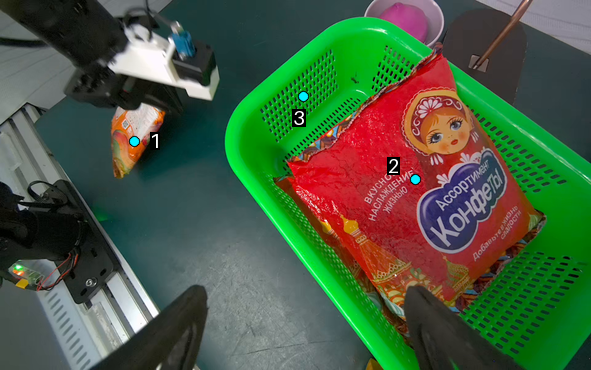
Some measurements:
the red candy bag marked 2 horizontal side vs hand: right
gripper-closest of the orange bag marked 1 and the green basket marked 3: green basket
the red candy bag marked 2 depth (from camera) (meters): 0.218
